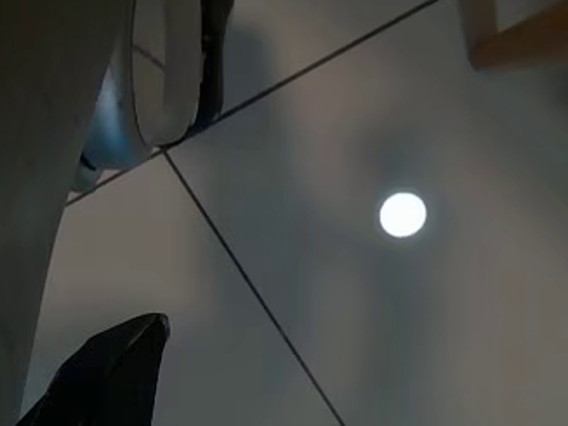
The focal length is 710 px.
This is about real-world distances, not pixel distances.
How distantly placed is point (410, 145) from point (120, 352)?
1.858 feet

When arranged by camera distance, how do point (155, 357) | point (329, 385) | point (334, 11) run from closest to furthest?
point (155, 357)
point (334, 11)
point (329, 385)

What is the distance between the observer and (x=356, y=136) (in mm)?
631

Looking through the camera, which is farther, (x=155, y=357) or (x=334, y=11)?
(x=334, y=11)

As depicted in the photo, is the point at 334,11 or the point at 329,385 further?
the point at 329,385

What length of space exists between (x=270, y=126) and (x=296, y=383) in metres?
0.280

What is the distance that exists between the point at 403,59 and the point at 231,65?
0.147m

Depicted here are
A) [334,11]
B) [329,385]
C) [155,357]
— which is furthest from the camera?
[329,385]

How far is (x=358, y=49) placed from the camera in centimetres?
59.9

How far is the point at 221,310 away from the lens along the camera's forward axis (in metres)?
0.696

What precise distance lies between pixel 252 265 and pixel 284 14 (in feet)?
0.769

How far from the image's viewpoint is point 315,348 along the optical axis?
72.0cm

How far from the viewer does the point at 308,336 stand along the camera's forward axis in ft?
2.341

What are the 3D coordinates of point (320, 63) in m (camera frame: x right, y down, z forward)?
(0.031, -0.127, 0.602)

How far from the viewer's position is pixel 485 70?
601mm

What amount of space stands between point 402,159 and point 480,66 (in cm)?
10.5

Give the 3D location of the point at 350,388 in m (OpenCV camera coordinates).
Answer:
(0.071, 0.187, 0.744)

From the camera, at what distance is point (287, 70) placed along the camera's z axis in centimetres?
60.2

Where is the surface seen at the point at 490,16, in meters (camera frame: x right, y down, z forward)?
(0.176, -0.167, 0.595)

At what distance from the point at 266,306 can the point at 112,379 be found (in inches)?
24.14

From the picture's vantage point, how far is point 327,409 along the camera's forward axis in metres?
0.753

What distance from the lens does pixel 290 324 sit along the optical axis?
0.707 meters
